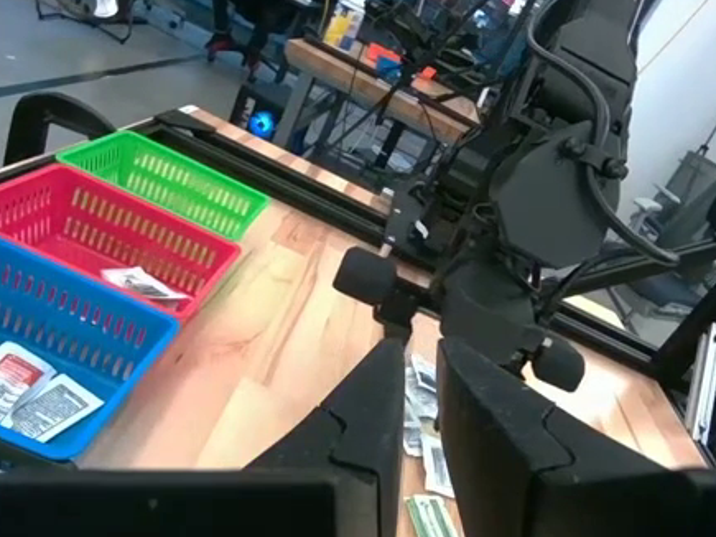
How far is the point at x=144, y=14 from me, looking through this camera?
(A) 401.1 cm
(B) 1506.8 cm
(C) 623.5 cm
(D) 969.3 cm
(A) 401.1 cm
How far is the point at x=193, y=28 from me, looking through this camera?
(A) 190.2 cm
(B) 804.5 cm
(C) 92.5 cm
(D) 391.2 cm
(D) 391.2 cm
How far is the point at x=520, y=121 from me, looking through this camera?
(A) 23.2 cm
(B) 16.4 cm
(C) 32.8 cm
(C) 32.8 cm
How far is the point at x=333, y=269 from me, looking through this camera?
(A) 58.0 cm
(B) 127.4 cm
(A) 58.0 cm
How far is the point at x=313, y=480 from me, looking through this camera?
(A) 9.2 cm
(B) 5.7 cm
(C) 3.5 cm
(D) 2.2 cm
(C) 3.5 cm
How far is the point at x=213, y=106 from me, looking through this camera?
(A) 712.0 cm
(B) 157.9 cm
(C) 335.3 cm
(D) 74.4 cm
(C) 335.3 cm
